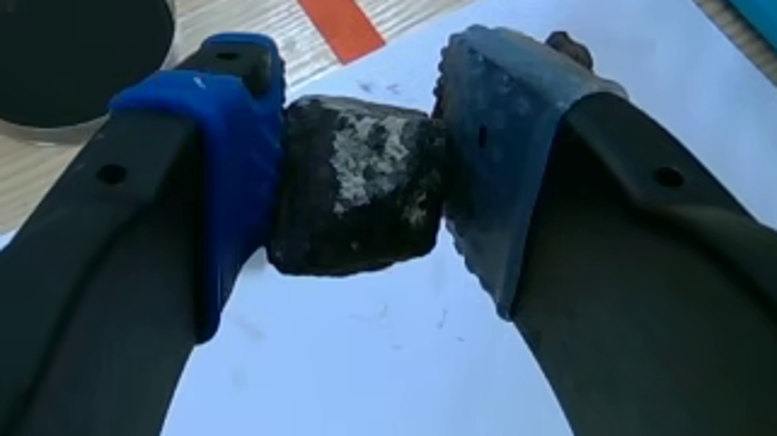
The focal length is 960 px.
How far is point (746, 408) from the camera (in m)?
0.081
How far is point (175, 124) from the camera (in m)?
0.109
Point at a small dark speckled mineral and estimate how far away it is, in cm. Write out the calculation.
Pixel: (364, 165)
Opposite edges: (348, 274), (371, 103)
Size in pixels = sqrt((371 - 348)^2 + (274 - 103)^2) = 173 px
True size ≈ 2.4 cm
Depth = focal length * true size / size in pixels = 960 * 2.4 / 173 = 13.3 cm
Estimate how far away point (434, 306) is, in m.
0.311
